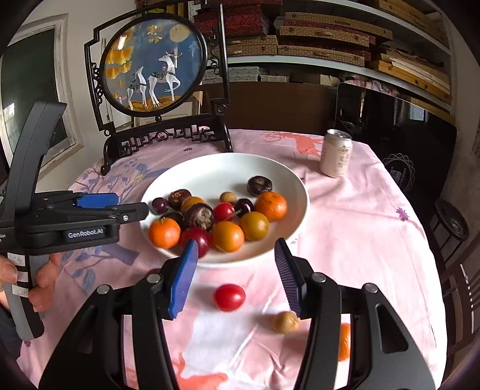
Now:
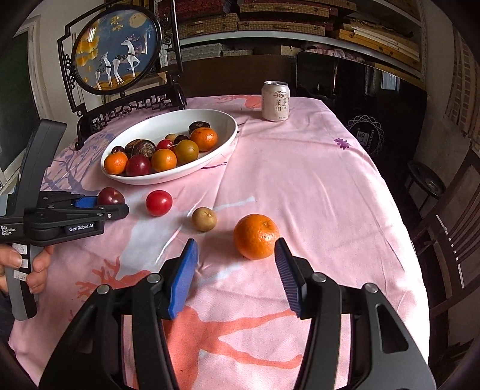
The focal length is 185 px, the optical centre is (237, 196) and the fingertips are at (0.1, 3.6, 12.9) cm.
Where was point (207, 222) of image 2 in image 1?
[292, 329]
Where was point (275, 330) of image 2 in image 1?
out of view
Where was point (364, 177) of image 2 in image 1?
[420, 257]
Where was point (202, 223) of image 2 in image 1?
[288, 330]
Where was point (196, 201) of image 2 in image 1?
[269, 294]
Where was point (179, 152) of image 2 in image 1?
[248, 228]
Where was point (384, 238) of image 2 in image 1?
[428, 322]
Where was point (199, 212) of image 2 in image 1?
[285, 319]
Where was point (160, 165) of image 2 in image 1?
[226, 245]
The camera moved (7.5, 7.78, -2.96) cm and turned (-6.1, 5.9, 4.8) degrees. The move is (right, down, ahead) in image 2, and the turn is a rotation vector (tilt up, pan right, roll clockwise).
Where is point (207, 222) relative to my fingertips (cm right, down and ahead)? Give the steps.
In image 1: (292, 329)
Lens distortion: too large to triangulate
Estimated depth ≈ 18.0 cm
Right of the camera = (x - centre x) * depth / focal length = (207 - 237) * 18.0 / 185 = -2.9 cm
Down from the camera = (y - centre y) * depth / focal length = (222 - 196) * 18.0 / 185 = 2.5 cm
From the fingertips = (right, down, depth) - fingertips = (-2.9, 2.5, 18.0) - (0.1, 3.6, 12.9) = (-3.0, -1.1, 5.1) cm
Would the fingertips close on that exact spot? no
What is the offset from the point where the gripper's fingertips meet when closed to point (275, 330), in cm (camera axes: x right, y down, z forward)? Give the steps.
In image 1: out of view, so can't triangulate
Estimated depth ≈ 11.4 cm
Right of the camera ≈ 2.9 cm
Down from the camera ≈ 10.4 cm
From the fingertips = (right, down, depth) - fingertips = (2.9, 10.4, 11.4) - (0.1, 3.6, 12.9) = (2.8, 6.8, -1.5) cm
Would the fingertips close on that exact spot? no
